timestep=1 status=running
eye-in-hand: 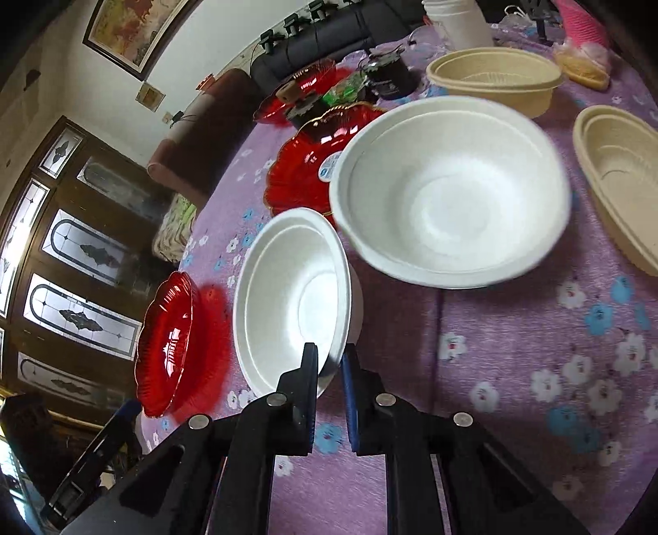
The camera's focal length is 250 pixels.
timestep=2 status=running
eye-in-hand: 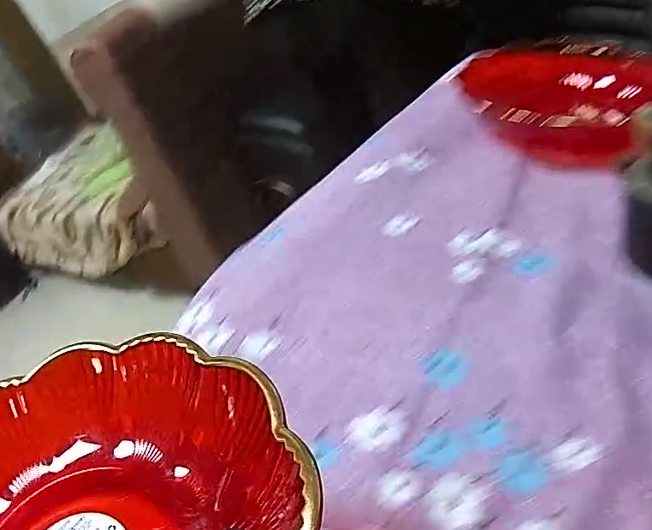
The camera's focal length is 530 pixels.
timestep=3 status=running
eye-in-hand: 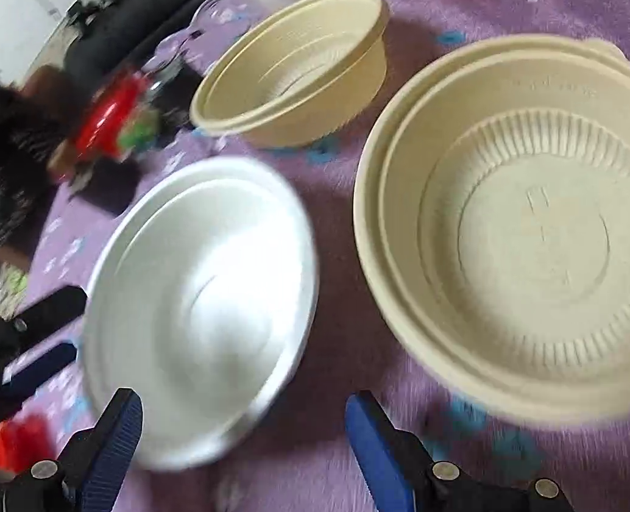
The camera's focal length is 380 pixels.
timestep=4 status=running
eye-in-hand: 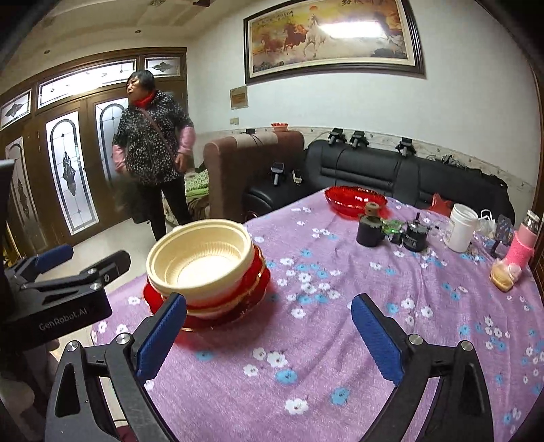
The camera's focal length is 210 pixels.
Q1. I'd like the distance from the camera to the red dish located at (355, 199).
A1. 65.1 centimetres

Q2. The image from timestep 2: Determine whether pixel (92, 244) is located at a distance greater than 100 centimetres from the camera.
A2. Yep

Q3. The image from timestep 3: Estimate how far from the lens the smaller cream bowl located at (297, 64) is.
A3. 26.5 centimetres

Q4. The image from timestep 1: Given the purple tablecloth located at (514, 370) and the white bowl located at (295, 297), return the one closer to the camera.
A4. The purple tablecloth

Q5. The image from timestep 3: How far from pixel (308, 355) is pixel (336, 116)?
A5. 13.4 centimetres

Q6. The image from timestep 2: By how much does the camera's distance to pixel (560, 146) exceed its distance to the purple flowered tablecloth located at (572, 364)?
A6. 13.7 centimetres

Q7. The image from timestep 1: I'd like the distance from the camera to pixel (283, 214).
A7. 16.5 centimetres

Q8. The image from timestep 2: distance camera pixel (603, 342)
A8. 24.2 centimetres

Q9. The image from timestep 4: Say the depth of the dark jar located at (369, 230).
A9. 42.1 centimetres

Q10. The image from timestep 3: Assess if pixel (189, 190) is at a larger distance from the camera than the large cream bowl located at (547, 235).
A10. Yep

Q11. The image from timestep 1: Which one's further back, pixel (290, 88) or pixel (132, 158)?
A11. Pixel (132, 158)

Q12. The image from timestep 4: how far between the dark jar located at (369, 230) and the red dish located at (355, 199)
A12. 26.5 centimetres

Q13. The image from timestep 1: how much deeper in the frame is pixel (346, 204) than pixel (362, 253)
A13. 2.3 centimetres

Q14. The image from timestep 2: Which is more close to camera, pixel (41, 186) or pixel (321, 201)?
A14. Pixel (321, 201)

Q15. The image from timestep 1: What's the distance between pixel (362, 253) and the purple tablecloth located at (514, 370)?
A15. 11.2 centimetres

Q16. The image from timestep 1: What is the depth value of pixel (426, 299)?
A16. 15.4 centimetres

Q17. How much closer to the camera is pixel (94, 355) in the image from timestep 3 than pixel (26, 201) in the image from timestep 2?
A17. 188.9 centimetres

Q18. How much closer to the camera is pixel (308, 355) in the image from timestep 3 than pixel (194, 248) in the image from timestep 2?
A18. 127.7 centimetres

